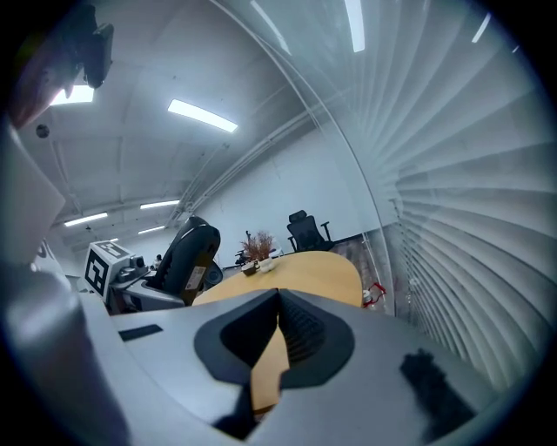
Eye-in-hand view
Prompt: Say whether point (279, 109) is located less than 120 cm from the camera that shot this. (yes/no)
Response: No

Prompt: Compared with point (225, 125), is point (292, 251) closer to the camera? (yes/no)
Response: No

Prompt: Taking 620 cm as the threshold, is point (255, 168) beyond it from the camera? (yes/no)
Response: No

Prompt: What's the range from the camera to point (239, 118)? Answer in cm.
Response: 267 cm

